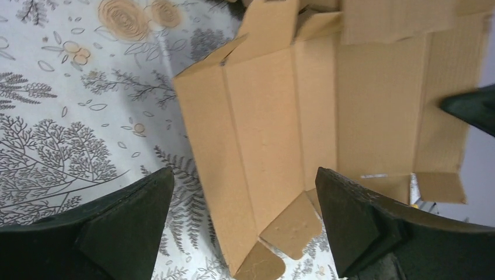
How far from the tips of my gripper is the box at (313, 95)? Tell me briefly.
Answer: My estimate: 159 millimetres.
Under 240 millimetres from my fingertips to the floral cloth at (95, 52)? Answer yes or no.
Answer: yes
